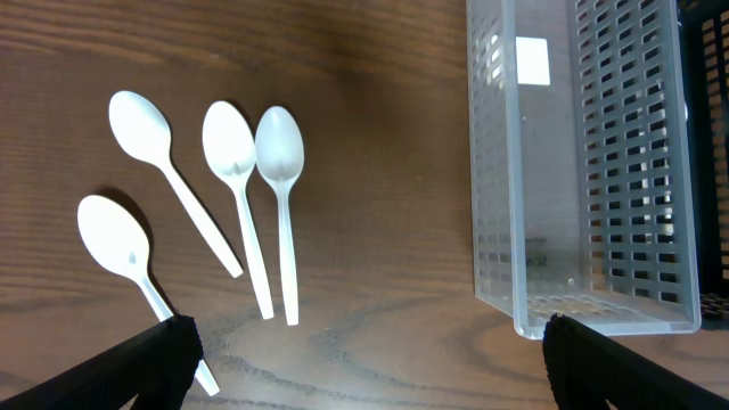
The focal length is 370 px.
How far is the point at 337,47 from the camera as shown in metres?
0.315

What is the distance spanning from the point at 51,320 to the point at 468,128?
35.5 centimetres

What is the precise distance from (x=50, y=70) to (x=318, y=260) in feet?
0.816

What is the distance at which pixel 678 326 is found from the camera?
236mm

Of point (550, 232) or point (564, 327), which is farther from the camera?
point (550, 232)

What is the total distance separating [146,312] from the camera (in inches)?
10.73

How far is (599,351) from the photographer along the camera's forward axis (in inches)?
2.86

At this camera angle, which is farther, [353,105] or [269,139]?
[353,105]

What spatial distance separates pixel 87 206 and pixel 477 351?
1.061 feet

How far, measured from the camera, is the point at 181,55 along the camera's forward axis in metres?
0.294

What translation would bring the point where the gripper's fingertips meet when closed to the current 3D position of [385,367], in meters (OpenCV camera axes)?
(0.013, 0.096, 0.202)

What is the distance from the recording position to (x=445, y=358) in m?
0.305

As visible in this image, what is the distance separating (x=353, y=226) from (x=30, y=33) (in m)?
0.285

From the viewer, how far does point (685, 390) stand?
2.28 inches

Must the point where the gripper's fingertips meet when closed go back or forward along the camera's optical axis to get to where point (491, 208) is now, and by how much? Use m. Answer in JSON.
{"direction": "forward", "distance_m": 0.187}

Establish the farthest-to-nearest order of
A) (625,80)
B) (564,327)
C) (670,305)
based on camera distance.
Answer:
(625,80) > (670,305) > (564,327)

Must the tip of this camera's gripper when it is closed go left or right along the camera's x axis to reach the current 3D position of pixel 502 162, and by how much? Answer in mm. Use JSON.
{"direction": "right", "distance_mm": 92}

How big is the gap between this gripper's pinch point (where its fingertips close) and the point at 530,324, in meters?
0.179

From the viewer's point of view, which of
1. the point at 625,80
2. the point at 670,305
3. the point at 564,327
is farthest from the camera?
the point at 625,80

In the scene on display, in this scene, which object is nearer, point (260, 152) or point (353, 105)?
point (260, 152)

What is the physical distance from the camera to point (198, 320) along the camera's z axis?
27.8cm

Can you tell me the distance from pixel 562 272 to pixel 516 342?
74 mm

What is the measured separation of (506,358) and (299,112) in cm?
27.0

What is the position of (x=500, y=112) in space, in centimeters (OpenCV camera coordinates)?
(9.2, -6.6, 26.1)

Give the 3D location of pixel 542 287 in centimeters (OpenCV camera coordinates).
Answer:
(15.1, 7.2, 32.4)

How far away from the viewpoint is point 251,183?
0.293 m

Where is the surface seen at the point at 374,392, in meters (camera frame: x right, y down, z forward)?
(0.003, 0.149, 0.294)
